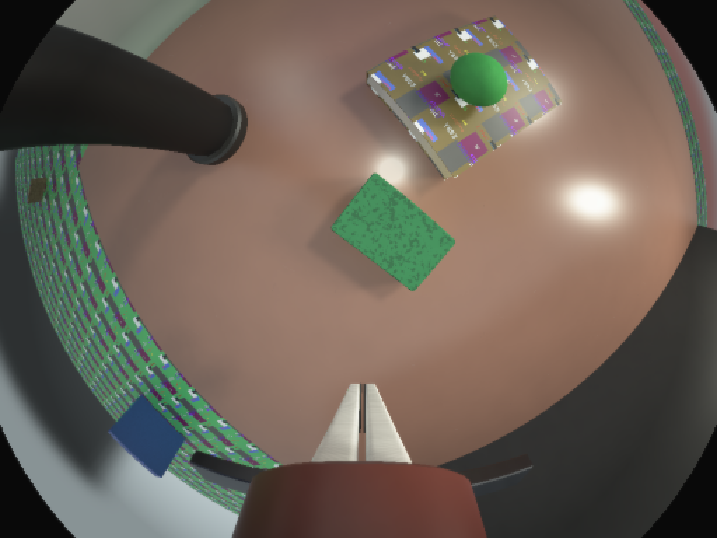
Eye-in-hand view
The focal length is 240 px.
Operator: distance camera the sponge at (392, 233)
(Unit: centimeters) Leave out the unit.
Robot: 23.2
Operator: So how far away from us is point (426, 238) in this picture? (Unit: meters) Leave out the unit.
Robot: 0.232
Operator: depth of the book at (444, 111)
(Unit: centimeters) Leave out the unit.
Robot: 19.7
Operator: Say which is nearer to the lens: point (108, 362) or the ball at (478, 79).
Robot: ball at (478, 79)
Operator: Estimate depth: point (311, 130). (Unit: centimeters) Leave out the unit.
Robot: 23.5
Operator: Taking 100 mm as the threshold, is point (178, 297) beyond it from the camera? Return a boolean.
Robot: true
